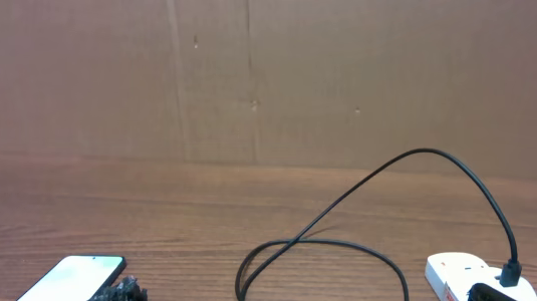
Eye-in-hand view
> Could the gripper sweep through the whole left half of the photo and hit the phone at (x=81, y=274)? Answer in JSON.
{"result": "yes"}
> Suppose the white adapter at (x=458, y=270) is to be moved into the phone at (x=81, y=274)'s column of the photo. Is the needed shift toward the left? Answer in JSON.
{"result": "yes"}
